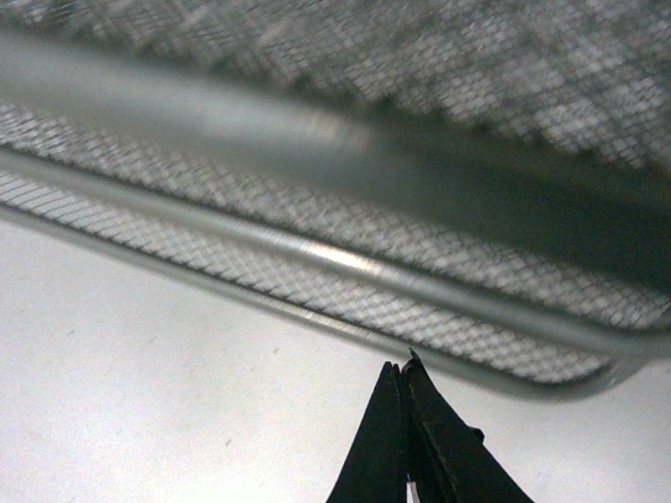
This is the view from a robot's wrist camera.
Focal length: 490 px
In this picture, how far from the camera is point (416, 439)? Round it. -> 0.08 m.
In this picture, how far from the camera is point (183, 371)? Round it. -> 0.20 m.
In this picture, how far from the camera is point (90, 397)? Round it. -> 0.21 m.
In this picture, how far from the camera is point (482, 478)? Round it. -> 0.07 m.
